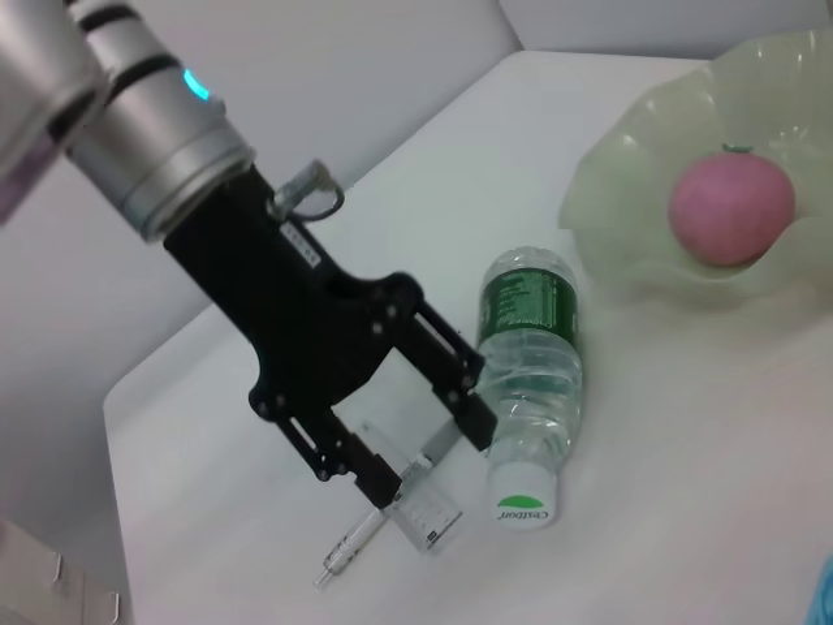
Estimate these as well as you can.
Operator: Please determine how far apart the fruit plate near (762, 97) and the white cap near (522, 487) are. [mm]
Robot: 307
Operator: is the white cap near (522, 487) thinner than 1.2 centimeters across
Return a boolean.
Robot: false
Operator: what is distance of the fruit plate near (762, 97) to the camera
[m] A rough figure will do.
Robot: 0.50
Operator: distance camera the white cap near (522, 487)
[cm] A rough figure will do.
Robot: 36
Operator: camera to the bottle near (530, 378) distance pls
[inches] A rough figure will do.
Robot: 16
